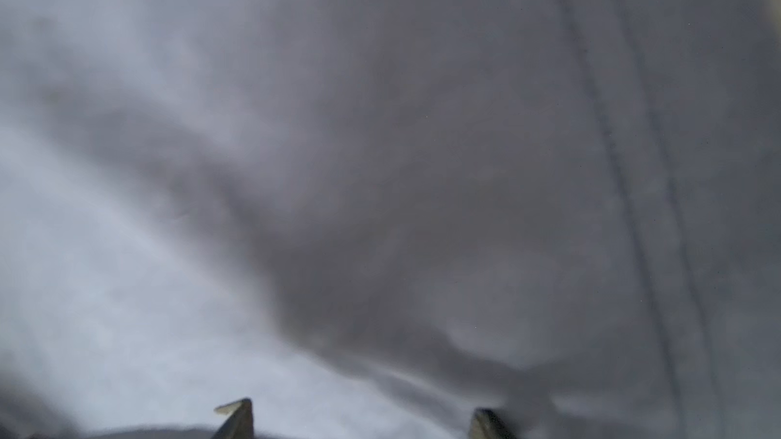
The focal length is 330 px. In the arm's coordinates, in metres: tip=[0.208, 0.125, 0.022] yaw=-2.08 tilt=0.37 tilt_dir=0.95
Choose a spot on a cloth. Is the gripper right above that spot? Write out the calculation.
Cloth: at (379, 188)
Where the gripper would land: (376, 385)
Gap right in the picture ≈ 0.000 m
Gap up in the picture ≈ 0.062 m
Picture right, in the arm's axes = (cos(yaw), sin(yaw)) = (cos(-2.08), sin(-2.08)) = (-0.487, -0.873)
Picture up, in the arm's axes = (-sin(yaw), cos(yaw)) = (0.873, -0.487)
Move = gap right * picture right + gap up * picture up = 0.000 * (-0.487, -0.873) + 0.062 * (0.873, -0.487) = (0.054, -0.030) m
Target = tip + move = (0.208, 0.125) + (0.054, -0.030) = (0.262, 0.095) m
Length of the move = sqrt(0.054^2 + (-0.030)^2) = 0.062 m
Lined up (within 0.02 m)? 0.062 >= 0.02, so no
